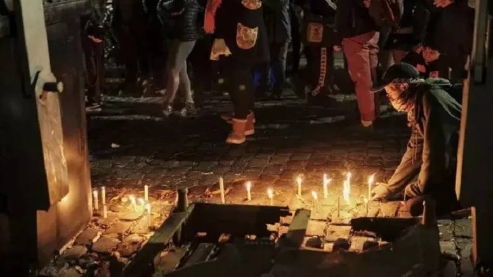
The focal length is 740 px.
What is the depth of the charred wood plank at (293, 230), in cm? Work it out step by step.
Opposite edges: (307, 209), (287, 248)
Physical size ≈ 29.0 cm
Size in pixels = sqrt((307 - 287)^2 + (248 - 209)^2) = 44 px
Distance from the camera = focal length * physical size / size in pixels = 740 * 29.0 / 44 = 487.7 cm
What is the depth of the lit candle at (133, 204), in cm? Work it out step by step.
Opposite edges: (130, 195), (135, 211)
Physical size ≈ 15.6 cm
Size in pixels = sqrt((135 - 130)^2 + (211 - 195)^2) = 17 px
Distance from the camera = focal length * physical size / size in pixels = 740 * 15.6 / 17 = 679.1 cm
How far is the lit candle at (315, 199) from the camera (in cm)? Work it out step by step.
Opposite edges: (313, 190), (316, 209)
Physical size ≈ 17.2 cm
Size in pixels = sqrt((316 - 313)^2 + (209 - 190)^2) = 19 px
Distance from the camera = focal length * physical size / size in pixels = 740 * 17.2 / 19 = 669.9 cm
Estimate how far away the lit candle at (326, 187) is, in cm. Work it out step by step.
Opposite edges: (326, 173), (326, 198)
Physical size ≈ 22.7 cm
Size in pixels = 198 - 173 = 25 px
Distance from the camera = focal length * physical size / size in pixels = 740 * 22.7 / 25 = 671.9 cm
